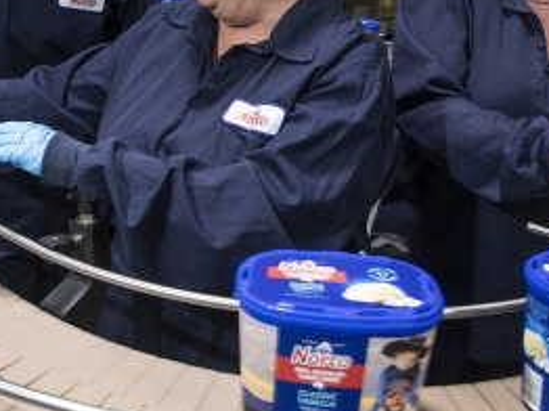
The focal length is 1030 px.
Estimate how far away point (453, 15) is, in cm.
167.1
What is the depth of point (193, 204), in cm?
126.6
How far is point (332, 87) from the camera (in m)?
1.352
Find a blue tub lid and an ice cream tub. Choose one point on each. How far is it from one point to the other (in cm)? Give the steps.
Blue tub lid: at (338, 292), depth ≈ 100.1 cm
Ice cream tub: at (334, 344), depth ≈ 94.7 cm
Gap in the image plane ≈ 3.7 cm
Depth gap = 100.1 − 94.7 = 5.4 cm
Straight-line distance = √(gap in the image plane² + depth gap²) = √(3.7² + 5.4²) = 6.5 cm
